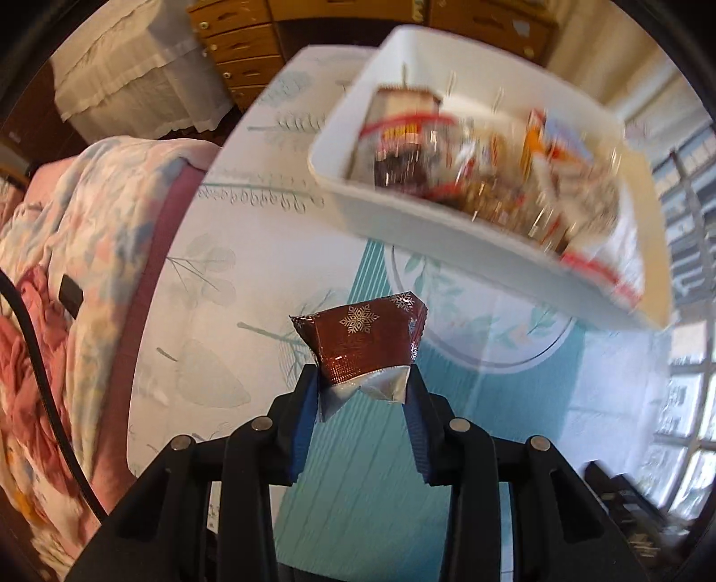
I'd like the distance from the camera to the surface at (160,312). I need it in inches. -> 9.2 in
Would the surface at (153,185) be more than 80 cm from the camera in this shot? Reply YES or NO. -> NO
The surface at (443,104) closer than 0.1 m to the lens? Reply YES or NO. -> NO
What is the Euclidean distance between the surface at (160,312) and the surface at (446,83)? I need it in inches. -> 16.2 in
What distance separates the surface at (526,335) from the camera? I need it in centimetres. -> 21.0 cm
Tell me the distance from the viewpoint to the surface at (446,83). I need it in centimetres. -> 23.7 cm
